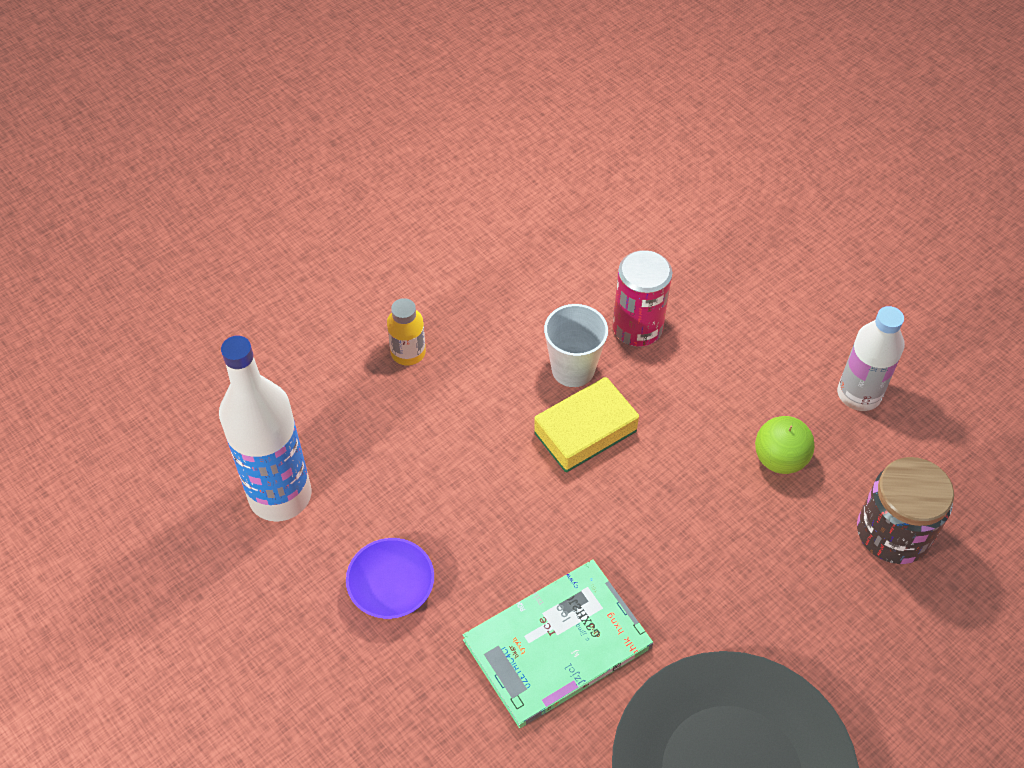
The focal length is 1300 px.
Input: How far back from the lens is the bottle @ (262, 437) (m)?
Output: 1.38 m
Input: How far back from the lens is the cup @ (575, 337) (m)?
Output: 1.64 m
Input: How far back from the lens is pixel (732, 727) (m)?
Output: 1.39 m
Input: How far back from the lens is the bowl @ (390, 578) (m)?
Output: 1.49 m
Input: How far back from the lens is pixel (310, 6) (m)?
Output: 2.04 m
